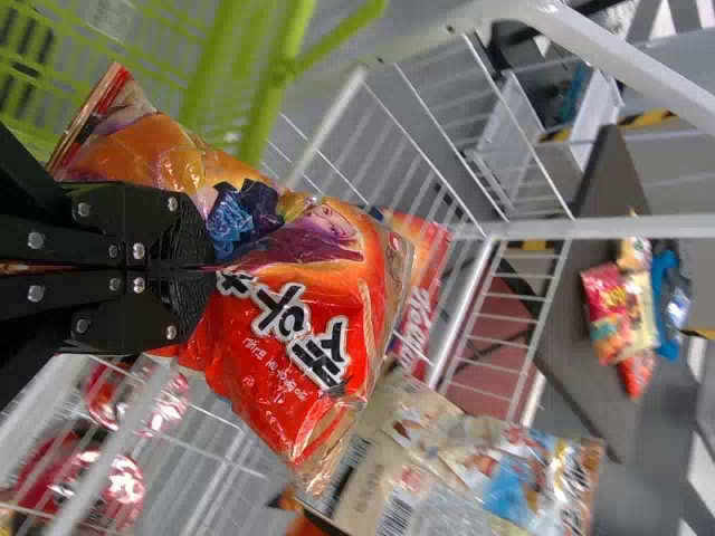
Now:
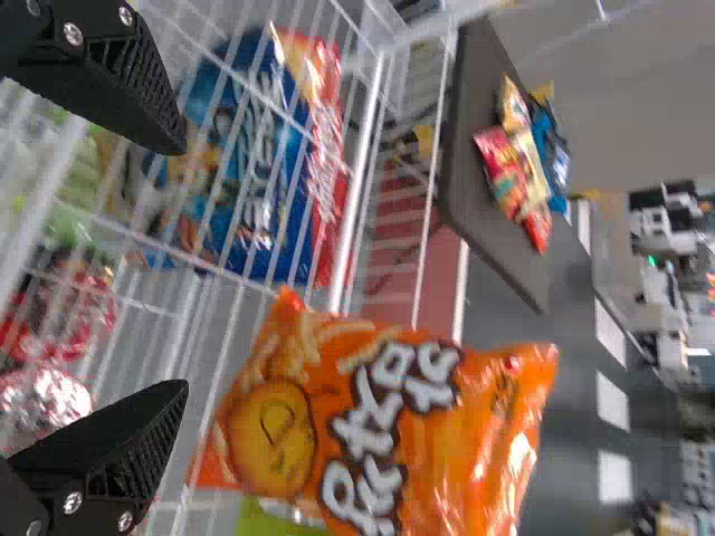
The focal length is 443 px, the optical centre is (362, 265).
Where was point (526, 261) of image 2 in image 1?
[614, 408]
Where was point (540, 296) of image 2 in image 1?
[621, 445]
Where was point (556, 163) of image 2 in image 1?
[673, 306]
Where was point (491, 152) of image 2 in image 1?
[596, 291]
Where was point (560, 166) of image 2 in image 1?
[676, 309]
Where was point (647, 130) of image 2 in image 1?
out of view
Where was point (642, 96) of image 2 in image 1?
out of view
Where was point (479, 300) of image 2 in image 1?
[554, 408]
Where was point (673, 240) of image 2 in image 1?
out of view
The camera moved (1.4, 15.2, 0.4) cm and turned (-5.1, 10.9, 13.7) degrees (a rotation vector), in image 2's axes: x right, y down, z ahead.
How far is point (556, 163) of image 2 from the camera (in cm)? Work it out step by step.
Same point in image 1: (673, 306)
Lens distortion: small
With the camera's turn undone = (673, 306) rotated by (5.1, -10.9, -13.7) degrees = (558, 207)
Parallax in y = 207 - 163 = 44 px
Pixels from centre = 207 - 265 = -58 px
Depth = (focal length · move down - pixels from centre · move ahead) / parallax = (443 · 15.2 - (-58) · 0.4) / 44 = (6733.6 - (-23.2)) / 44 = 6756.8 / 44 = 153.6 cm
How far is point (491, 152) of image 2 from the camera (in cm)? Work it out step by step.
Same point in image 1: (596, 291)
Lens distortion: small
With the camera's turn undone = (596, 291) rotated by (5.1, -10.9, -13.7) degrees = (493, 209)
Parallax in y = 209 - 152 = 57 px
Pixels from centre = 209 - 265 = -56 px
Depth = (focal length · move down - pixels from centre · move ahead) / parallax = (443 · 15.2 - (-56) · 0.4) / 57 = (6733.6 - (-22.4)) / 57 = 6756 / 57 = 118.5 cm
